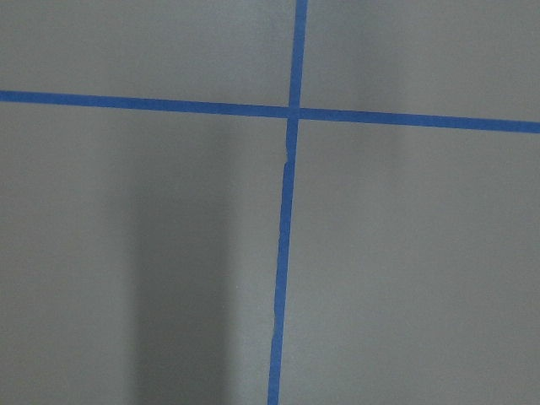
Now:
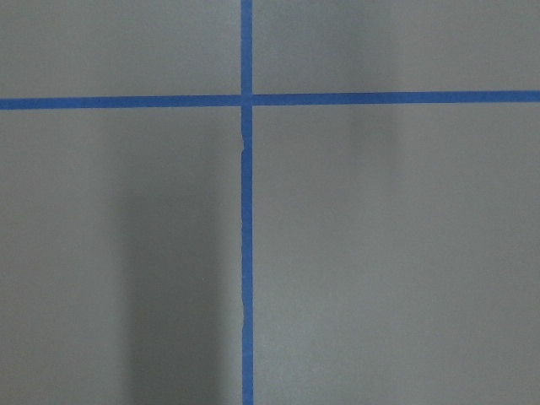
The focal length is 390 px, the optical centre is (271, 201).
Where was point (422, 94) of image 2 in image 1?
[466, 121]
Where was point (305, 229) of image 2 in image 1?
[342, 245]
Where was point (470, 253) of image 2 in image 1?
[501, 280]
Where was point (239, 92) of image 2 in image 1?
[286, 105]
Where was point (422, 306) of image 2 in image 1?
[450, 328]
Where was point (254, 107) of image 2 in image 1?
[300, 121]
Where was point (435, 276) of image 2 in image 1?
[466, 300]
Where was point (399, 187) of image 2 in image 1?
[437, 210]
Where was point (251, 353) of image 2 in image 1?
[279, 362]
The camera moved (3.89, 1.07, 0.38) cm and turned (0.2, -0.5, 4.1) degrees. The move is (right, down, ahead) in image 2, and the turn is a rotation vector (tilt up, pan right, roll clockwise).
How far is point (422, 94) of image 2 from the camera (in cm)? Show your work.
In image 1: (466, 121)
Lens distortion: small
With the camera's turn undone = (466, 121) rotated by (-0.2, 0.5, -4.1) degrees = (464, 108)
Parallax in x = 464 − 422 = 42 px
Pixels from centre = 464 − 271 = 193 px
Depth = (focal length × move right − pixels from centre × move ahead) / parallax = (390 × 3.89 − 193 × 0.38) / 42 = (1517.1 − 73.34) / 42 = 1443.76 / 42 = 34.4 cm
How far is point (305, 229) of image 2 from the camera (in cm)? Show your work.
In image 1: (342, 245)
Lens distortion: small
With the camera's turn undone = (342, 245) rotated by (-0.2, 0.5, -4.1) degrees = (349, 241)
Parallax in x = 349 − 305 = 44 px
Pixels from centre = 349 − 271 = 78 px
Depth = (focal length × move right − pixels from centre × move ahead) / parallax = (390 × 3.89 − 78 × 0.38) / 44 = (1517.1 − 29.64) / 44 = 1487.46 / 44 = 33.8 cm
